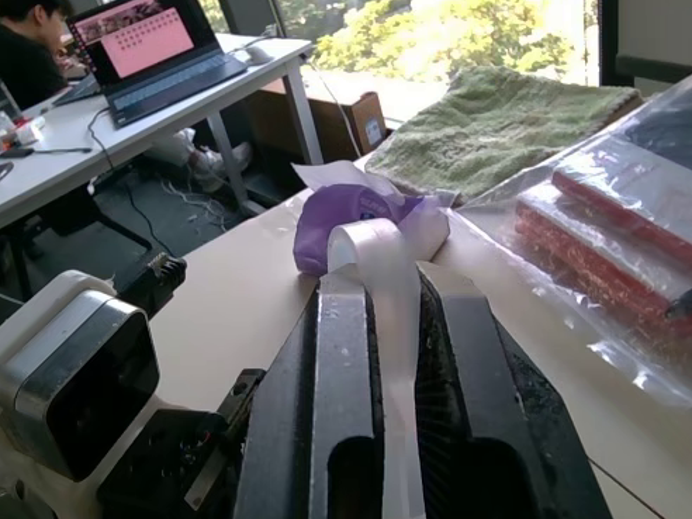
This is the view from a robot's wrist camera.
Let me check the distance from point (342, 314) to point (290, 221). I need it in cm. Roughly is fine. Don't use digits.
Fifty-six centimetres
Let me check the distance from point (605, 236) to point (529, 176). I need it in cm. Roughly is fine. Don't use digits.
Nine centimetres
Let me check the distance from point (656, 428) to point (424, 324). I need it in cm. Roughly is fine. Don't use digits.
Thirty-one centimetres
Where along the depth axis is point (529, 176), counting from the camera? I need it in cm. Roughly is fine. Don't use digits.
Forty-seven centimetres
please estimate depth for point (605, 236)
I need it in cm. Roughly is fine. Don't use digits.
Forty-one centimetres
